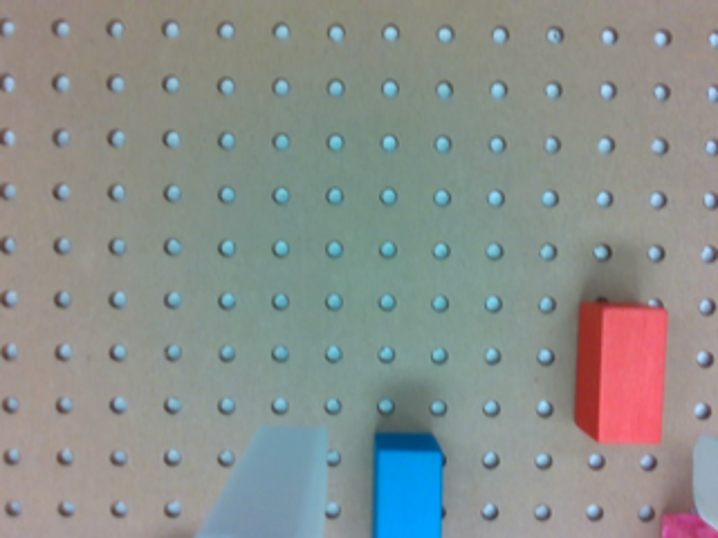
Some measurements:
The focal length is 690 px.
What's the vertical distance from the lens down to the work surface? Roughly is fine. approx. 0.33 m
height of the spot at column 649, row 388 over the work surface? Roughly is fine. approx. 0.03 m
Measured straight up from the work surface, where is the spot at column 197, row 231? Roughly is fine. approx. 0.00 m
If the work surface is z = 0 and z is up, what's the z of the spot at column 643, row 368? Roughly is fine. approx. 0.03 m
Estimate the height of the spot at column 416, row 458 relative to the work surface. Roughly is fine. approx. 0.03 m
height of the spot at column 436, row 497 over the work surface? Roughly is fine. approx. 0.03 m
